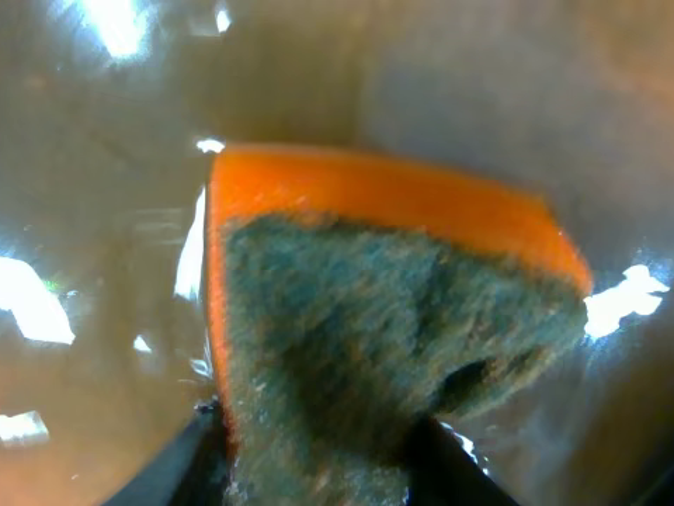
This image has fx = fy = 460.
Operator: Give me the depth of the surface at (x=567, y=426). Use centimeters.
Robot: 10.5 cm
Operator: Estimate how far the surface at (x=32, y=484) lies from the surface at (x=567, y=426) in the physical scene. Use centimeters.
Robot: 11.8 cm
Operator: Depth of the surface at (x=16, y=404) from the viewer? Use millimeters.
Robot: 87 mm
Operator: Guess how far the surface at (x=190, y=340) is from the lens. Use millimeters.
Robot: 83 mm
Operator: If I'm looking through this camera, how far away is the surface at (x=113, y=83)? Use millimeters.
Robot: 71 mm
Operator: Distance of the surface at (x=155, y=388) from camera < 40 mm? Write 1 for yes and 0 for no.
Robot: 0
